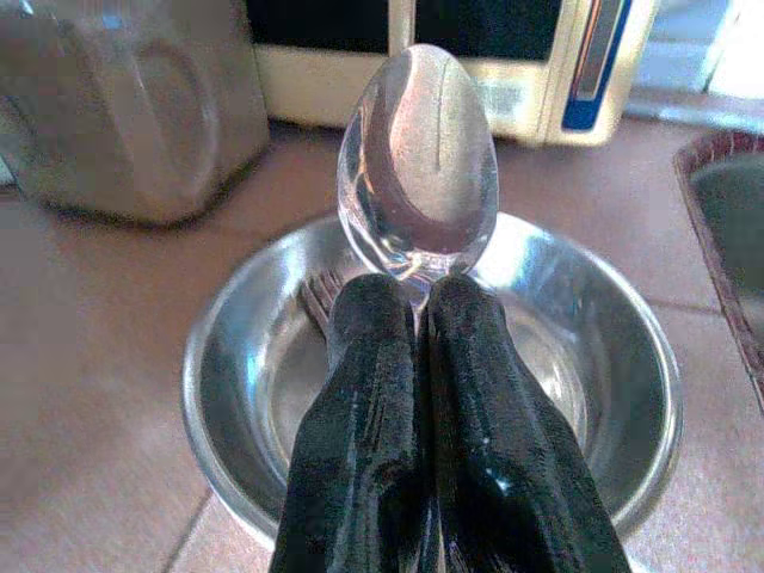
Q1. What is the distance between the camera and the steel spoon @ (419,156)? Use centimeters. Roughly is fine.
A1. 12 centimeters

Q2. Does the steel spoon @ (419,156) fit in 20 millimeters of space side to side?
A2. no

